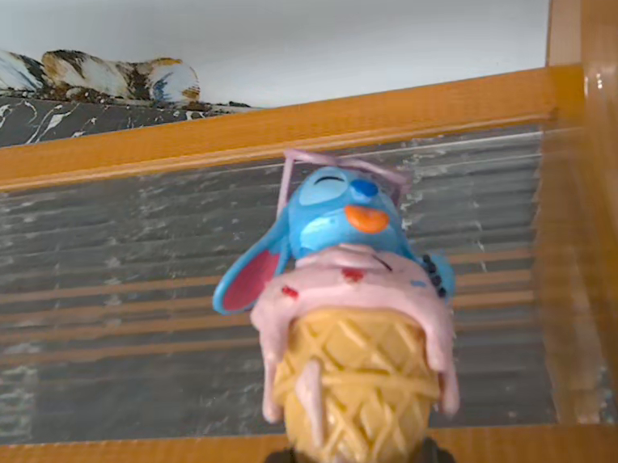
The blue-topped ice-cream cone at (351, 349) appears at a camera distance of 9.6 centimetres.
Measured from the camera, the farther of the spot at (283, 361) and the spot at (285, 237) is the spot at (285, 237).
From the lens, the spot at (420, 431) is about 9.3 centimetres away.
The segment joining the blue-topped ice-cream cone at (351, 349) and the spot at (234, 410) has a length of 25.6 centimetres.
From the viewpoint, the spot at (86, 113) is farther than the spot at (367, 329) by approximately 45.2 centimetres.
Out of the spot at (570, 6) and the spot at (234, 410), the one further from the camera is the spot at (234, 410).
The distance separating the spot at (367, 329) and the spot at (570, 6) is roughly 12.0 centimetres.
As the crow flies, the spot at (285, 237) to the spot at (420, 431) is 4.9 centimetres.
